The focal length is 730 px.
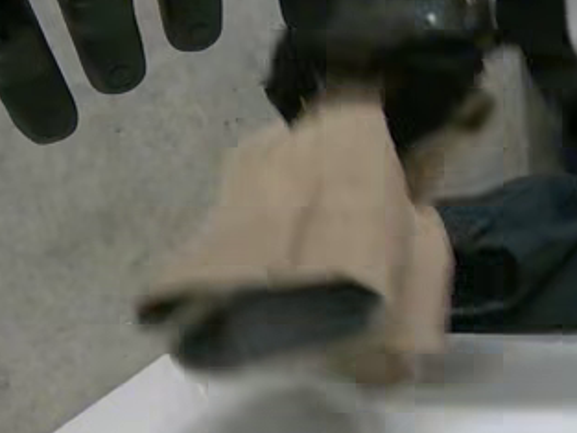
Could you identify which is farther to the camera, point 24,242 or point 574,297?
point 24,242

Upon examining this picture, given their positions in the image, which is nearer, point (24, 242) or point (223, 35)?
point (24, 242)

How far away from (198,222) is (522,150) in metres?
1.031

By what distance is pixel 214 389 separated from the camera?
66.9 centimetres

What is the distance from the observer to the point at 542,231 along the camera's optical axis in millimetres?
564

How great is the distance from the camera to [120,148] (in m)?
0.820

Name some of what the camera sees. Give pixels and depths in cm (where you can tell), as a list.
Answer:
- dark garment (548, 247): 55.1 cm
- cloth (310, 247)

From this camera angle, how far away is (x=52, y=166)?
75.4 cm

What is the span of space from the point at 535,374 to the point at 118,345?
1.502ft

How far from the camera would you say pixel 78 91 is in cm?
78.8

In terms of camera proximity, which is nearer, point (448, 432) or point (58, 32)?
point (448, 432)

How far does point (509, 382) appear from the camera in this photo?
50.2cm

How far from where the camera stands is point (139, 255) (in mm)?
820

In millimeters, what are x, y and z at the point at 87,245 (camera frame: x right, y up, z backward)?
(-209, -32, -770)

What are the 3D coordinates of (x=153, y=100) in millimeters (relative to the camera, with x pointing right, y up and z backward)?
(-154, 132, -865)

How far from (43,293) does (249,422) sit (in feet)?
0.898

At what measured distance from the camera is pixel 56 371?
725mm

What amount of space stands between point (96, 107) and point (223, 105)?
0.193 meters
